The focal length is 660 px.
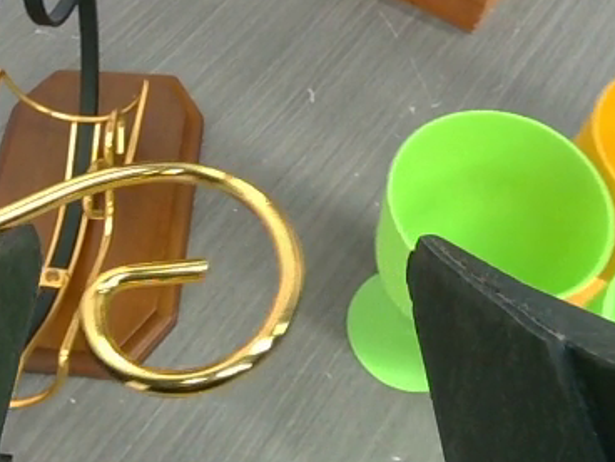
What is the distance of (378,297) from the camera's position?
1.349 feet

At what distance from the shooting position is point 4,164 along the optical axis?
1.386 feet

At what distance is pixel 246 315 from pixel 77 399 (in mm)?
109

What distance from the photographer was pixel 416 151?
10.86 inches

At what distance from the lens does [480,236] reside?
32.7cm

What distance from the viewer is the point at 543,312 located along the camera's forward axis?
0.102 m

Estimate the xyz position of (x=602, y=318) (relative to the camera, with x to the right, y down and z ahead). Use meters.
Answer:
(0.042, 0.012, 0.099)

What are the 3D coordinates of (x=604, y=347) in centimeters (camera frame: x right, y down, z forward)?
(3.7, 1.4, 8.8)

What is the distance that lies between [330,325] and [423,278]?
26.3 cm

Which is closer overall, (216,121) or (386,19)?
(216,121)

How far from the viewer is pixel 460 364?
0.405 ft

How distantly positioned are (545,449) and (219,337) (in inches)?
12.40

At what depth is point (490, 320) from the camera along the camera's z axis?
0.360 ft

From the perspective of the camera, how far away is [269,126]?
460 mm

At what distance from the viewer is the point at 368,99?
0.475m

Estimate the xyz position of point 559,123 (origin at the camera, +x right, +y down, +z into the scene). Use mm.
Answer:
(175, -77, 476)

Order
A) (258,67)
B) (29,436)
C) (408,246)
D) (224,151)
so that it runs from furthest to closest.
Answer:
(258,67)
(224,151)
(29,436)
(408,246)

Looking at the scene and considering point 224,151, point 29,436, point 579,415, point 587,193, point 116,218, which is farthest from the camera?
point 224,151

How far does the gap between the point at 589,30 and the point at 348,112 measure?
20.4 cm

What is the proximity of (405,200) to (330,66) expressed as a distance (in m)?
0.215

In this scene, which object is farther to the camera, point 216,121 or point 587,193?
point 216,121

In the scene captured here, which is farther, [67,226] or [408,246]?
[67,226]

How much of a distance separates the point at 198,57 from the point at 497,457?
42.3cm
